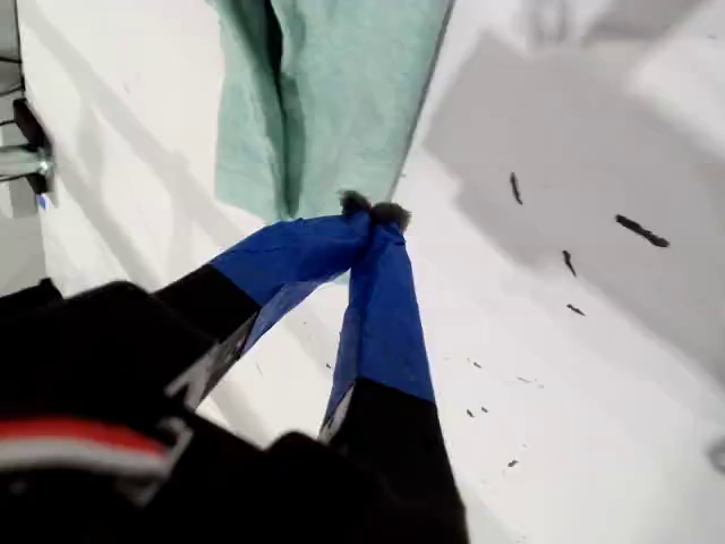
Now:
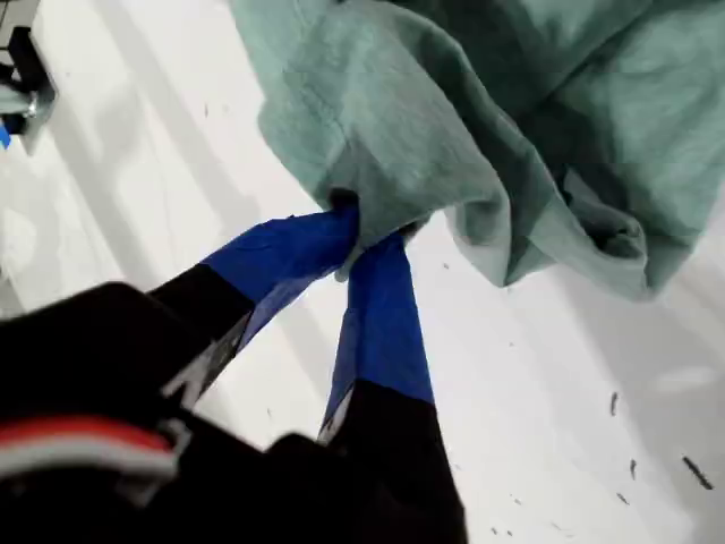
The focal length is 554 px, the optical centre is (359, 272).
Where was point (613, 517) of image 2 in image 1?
[577, 357]
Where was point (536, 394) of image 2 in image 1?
[444, 231]
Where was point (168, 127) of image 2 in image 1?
[114, 125]
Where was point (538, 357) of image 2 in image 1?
[428, 180]
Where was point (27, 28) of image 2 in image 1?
[23, 99]
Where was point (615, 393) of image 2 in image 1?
[512, 180]
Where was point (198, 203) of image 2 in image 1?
[154, 187]
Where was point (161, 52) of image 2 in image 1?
[87, 55]
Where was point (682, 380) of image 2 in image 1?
[569, 114]
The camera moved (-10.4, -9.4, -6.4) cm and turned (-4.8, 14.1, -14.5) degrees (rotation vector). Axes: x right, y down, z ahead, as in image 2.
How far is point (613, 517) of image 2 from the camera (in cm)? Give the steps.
Match in image 1: (577, 357)
Lens distortion: small
With the camera's turn undone = (577, 357) rotated by (4.8, -14.1, 14.5) degrees = (410, 338)
Shift in x = 410 - 613 = -203 px
Pixels from centre = 410 - 359 = 51 px
Depth = (focal length × move right - pixels from centre × move ahead) / shift = (554 × (-10.4) - 51 × (-6.4)) / (-203) = (-5761.6 - (-326.4)) / (-203) = -5435.2 / (-203) = 26.8 cm
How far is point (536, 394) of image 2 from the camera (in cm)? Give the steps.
Match in image 1: (444, 231)
Lens distortion: small
With the camera's turn undone = (444, 231) rotated by (4.8, -14.1, 14.5) degrees = (322, 190)
Shift in x = 322 - 536 = -214 px
Pixels from centre = 322 - 359 = -37 px
Depth = (focal length × move right - pixels from centre × move ahead) / shift = (554 × (-10.4) - (-37) × (-6.4)) / (-214) = (-5761.6 - 236.8) / (-214) = -5998.4 / (-214) = 28.0 cm
